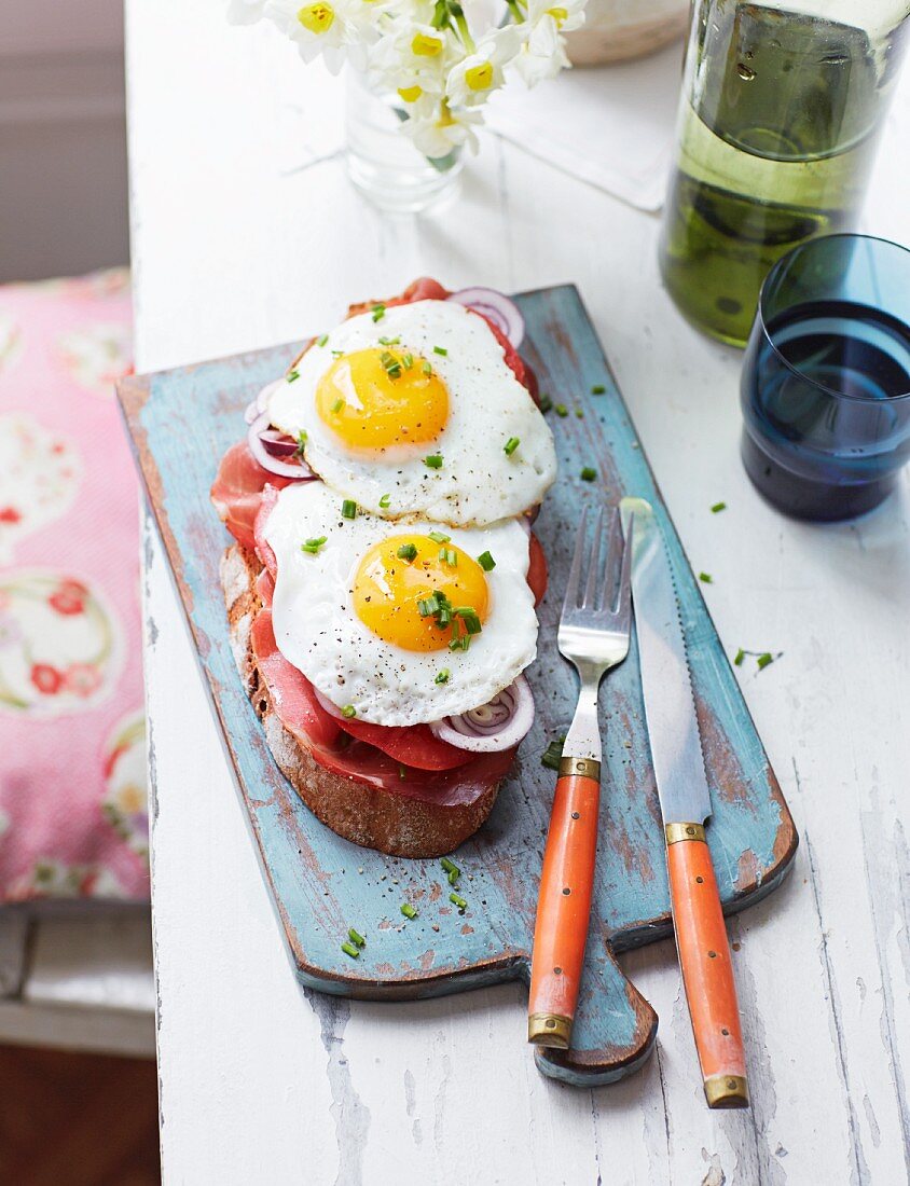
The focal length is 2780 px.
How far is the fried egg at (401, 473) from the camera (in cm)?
96.0
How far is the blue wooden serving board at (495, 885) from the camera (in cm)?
94.0
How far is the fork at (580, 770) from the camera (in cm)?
92.9
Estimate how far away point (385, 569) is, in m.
0.947
